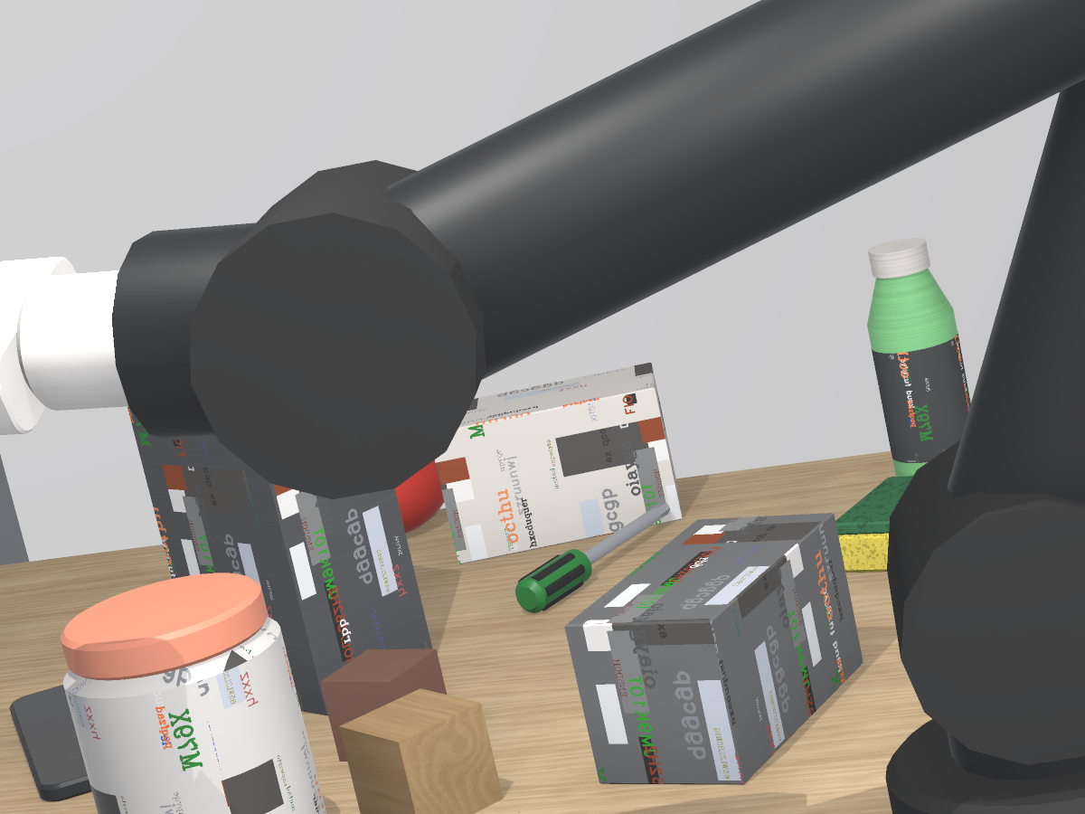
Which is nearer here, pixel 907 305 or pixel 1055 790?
pixel 1055 790

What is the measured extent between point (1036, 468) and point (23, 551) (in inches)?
82.73

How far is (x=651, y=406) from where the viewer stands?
143.7cm

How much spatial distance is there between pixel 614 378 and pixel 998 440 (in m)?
0.57

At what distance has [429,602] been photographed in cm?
140.5

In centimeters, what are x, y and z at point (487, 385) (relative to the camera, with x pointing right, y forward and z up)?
(-8.2, 410.1, 3.2)

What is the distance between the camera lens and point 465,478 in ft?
4.75

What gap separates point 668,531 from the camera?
1.44 m

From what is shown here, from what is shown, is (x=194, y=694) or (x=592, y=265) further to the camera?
(x=194, y=694)

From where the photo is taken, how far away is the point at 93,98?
3882mm

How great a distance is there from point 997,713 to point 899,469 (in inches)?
20.10

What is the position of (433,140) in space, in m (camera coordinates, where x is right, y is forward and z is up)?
(-0.160, 4.014, 0.391)

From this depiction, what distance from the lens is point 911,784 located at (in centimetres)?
95.4

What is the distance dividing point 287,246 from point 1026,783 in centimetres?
31.7

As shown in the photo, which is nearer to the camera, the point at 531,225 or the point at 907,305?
the point at 531,225

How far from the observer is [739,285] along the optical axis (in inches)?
164.20

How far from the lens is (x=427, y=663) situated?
1.20m
